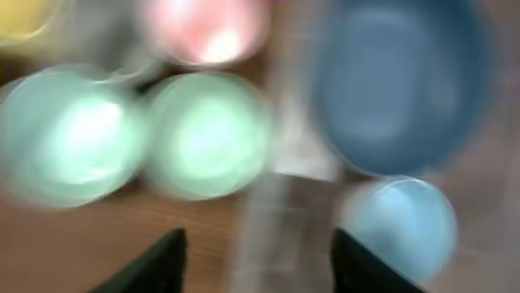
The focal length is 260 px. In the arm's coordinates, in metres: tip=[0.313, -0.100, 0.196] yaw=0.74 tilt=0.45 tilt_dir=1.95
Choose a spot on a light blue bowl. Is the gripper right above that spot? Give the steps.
Light blue bowl: at (402, 224)
Where the gripper would land: (228, 170)
Gap right in the image ≈ 0.219 m
Gap up in the image ≈ -0.070 m
Image right, in the arm's axes = (cos(yaw), sin(yaw)) = (cos(0.74), sin(0.74)) = (0.738, 0.674)
Image up, in the arm's axes = (-sin(yaw), cos(yaw)) = (-0.674, 0.738)
Move = gap right * image right + gap up * image up = 0.219 * (0.738, 0.674) + (-0.070) * (-0.674, 0.738) = (0.209, 0.096) m
Goal = tip + move = (0.313, -0.100) + (0.209, 0.096) = (0.522, -0.004) m
Length of the move = sqrt(0.209^2 + 0.096^2) = 0.230 m
Lined up (within 0.02 m)? 0.230 >= 0.02, so no
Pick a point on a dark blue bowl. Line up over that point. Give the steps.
Dark blue bowl: at (398, 81)
Where the gripper would land: (228, 170)
Gap right in the image ≈ 0.202 m
Gap up in the image ≈ 0.107 m
Image right, in the arm's axes = (cos(yaw), sin(yaw)) = (cos(0.74), sin(0.74)) = (0.738, 0.674)
Image up, in the arm's axes = (-sin(yaw), cos(yaw)) = (-0.674, 0.738)
Move = gap right * image right + gap up * image up = 0.202 * (0.738, 0.674) + 0.107 * (-0.674, 0.738) = (0.077, 0.215) m
Goal = tip + move = (0.313, -0.100) + (0.077, 0.215) = (0.390, 0.115) m
Length of the move = sqrt(0.077^2 + 0.215^2) = 0.228 m
Lined up before moving (within 0.02 m)? 0.228 >= 0.02, so no
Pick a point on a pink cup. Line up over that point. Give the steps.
Pink cup: at (210, 28)
Where the gripper would land: (228, 170)
Gap right in the image ≈ -0.022 m
Gap up in the image ≈ 0.131 m
Image right, in the arm's axes = (cos(yaw), sin(yaw)) = (cos(0.74), sin(0.74)) = (0.738, 0.674)
Image up, in the arm's axes = (-sin(yaw), cos(yaw)) = (-0.674, 0.738)
Move = gap right * image right + gap up * image up = -0.022 * (0.738, 0.674) + 0.131 * (-0.674, 0.738) = (-0.105, 0.082) m
Goal = tip + move = (0.313, -0.100) + (-0.105, 0.082) = (0.208, -0.018) m
Length of the move = sqrt((-0.105)^2 + 0.082^2) = 0.133 m
Lined up before moving (within 0.02 m)? 0.133 >= 0.02, so no
